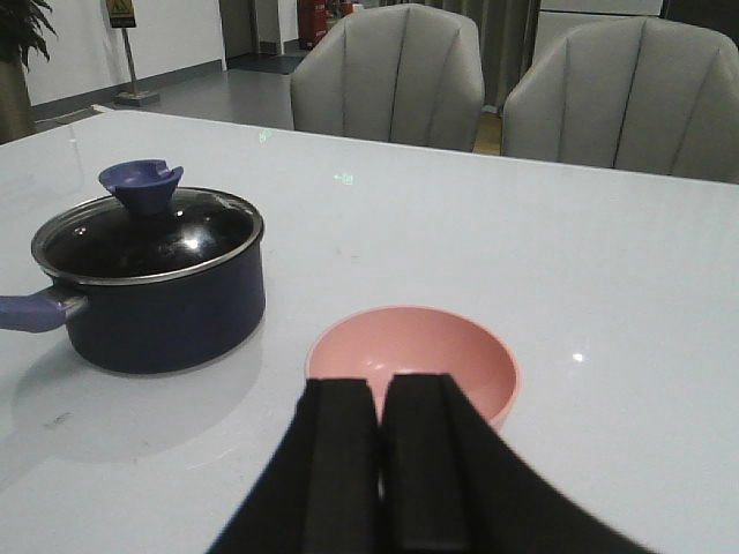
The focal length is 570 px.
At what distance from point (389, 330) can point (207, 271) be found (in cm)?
13.8

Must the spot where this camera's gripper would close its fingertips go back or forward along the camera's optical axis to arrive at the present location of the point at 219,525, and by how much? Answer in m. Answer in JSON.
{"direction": "forward", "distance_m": 0.208}

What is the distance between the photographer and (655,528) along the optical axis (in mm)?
326

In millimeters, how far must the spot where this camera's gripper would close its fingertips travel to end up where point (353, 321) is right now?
289

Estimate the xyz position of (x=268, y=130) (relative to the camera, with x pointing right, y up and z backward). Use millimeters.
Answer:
(-175, 239, -1024)

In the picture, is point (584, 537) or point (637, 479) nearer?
point (584, 537)

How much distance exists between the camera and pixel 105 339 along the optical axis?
0.420 meters

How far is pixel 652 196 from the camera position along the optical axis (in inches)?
30.15

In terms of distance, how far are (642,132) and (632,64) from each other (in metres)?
0.144

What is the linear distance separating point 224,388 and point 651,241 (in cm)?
49.6

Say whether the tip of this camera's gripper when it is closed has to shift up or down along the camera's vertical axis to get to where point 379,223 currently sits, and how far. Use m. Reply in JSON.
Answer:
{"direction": "up", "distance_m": 0.081}

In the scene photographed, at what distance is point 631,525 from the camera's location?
0.328m

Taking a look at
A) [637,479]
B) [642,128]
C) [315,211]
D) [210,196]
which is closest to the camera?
[637,479]

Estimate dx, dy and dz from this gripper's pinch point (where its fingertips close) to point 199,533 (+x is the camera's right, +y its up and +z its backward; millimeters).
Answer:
(-96, -119, -204)

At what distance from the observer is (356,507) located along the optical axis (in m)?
0.074

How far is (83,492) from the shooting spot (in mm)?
344

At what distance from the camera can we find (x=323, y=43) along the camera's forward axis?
139.2cm

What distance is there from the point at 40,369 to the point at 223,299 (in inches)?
6.03

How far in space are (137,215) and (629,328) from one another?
0.419m

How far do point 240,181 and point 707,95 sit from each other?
90.8 cm

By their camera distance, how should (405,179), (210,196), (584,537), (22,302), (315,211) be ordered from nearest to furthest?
(584,537)
(22,302)
(210,196)
(315,211)
(405,179)

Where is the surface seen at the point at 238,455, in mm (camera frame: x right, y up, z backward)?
(-83, -124, -369)

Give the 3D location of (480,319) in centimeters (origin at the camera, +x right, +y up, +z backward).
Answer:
(10.3, -5.0, -50.9)

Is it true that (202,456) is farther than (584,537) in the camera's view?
Yes

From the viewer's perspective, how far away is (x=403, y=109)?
1.411 meters

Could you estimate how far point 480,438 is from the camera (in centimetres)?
9.0
